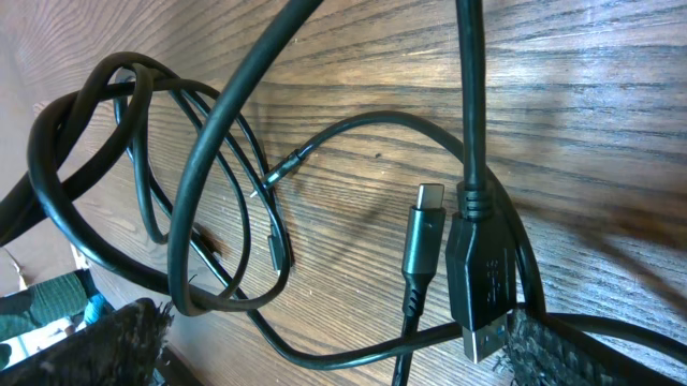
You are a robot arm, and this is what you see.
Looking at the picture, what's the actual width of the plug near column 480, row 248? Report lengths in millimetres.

17 millimetres.

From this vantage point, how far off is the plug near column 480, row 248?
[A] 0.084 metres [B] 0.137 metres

A

